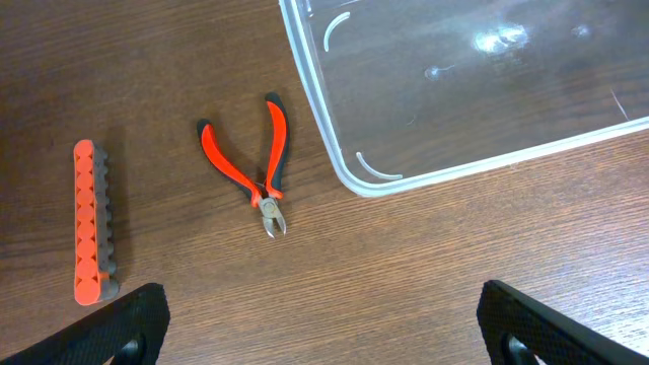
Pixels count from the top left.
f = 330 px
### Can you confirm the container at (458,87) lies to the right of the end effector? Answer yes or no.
Yes

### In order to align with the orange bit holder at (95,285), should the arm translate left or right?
left

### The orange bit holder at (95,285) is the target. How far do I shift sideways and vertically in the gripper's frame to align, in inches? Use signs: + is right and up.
-6.3, -3.6

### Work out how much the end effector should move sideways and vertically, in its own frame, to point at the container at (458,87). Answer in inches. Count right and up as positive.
4.1, 1.0

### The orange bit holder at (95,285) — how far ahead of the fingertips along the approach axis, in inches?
4.0

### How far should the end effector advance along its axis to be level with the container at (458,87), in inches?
7.6

